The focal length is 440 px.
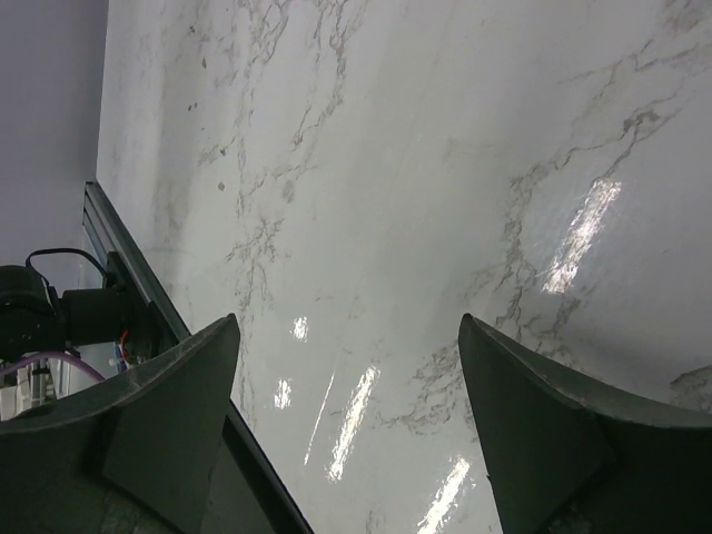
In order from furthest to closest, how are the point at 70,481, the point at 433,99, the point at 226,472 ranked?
1. the point at 226,472
2. the point at 433,99
3. the point at 70,481

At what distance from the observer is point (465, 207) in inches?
6.58

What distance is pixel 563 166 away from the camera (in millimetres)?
139

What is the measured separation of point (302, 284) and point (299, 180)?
0.195ft

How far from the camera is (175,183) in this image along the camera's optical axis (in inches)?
15.79

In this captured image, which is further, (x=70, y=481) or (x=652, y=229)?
(x=652, y=229)

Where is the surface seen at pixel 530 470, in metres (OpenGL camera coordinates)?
(0.038, -0.043, -0.092)

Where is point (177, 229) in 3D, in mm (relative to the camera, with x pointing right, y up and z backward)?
(-163, 36, -400)

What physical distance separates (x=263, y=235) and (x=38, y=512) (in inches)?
9.09

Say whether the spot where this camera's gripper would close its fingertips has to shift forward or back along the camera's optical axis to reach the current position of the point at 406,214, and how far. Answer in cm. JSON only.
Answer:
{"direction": "forward", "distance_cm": 4.1}

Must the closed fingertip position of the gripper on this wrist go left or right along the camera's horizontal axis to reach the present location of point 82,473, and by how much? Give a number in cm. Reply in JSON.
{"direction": "left", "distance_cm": 3.9}

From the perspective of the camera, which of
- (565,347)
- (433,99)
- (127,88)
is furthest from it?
(127,88)

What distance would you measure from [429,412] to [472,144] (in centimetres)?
11.0

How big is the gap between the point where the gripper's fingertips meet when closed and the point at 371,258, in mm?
64

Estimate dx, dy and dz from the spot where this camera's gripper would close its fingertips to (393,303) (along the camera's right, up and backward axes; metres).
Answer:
(0.020, 0.005, -0.048)

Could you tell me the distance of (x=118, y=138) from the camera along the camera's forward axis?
54.8 centimetres

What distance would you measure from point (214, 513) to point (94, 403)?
1.098 ft

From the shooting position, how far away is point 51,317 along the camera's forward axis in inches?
16.67

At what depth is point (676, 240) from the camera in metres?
0.117

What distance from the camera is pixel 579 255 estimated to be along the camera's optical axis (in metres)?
0.136

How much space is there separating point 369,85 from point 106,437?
18.2 cm

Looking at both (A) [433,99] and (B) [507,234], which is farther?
(A) [433,99]

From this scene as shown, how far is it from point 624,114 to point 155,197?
1.400ft

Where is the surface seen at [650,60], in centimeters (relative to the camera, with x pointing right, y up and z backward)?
(8.3, 5.8, -12.0)

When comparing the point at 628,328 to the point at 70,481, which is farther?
the point at 628,328

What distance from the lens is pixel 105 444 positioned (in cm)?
7.0

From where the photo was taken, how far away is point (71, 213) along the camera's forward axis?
28.01 inches
